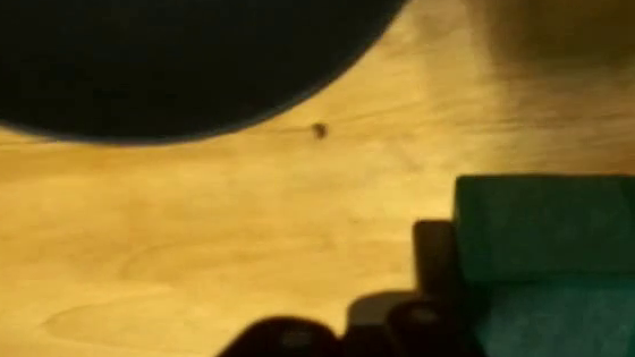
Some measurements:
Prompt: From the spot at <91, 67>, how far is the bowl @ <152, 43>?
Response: About 0.6 in, straight-line.

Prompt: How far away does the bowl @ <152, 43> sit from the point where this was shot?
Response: That's 7.7 in.

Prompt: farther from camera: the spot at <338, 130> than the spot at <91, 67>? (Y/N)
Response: Y.

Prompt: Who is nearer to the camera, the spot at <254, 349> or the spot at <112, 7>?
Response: That's the spot at <254, 349>.

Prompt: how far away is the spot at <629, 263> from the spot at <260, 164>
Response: Just about 6.0 in.

